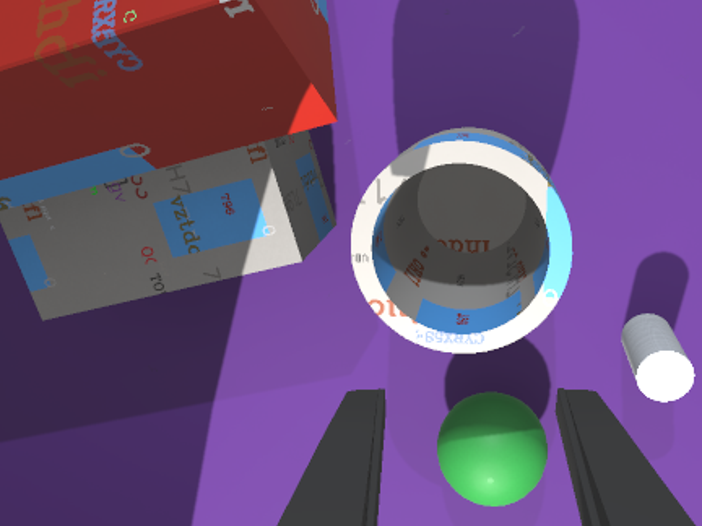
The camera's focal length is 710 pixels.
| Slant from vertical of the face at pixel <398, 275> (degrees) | 1 deg |
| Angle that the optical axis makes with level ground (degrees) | 69 deg |
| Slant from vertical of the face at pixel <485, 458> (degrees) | 68 deg |
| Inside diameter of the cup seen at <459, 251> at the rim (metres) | 0.039 m |
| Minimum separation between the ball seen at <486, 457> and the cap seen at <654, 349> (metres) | 0.032 m |
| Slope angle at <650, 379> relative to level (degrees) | 0 deg |
